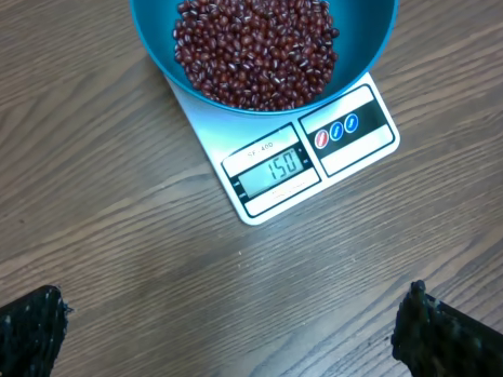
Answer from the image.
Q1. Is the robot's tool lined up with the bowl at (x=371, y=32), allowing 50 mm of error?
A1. nope

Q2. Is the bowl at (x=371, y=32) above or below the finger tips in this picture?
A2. above

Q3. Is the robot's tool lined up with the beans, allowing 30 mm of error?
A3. nope

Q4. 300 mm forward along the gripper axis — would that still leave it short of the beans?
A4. nope

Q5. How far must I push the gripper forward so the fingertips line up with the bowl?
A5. 186 mm

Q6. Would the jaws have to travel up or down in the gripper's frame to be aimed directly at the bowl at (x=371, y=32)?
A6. up

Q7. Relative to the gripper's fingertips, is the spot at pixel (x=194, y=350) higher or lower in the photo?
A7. lower

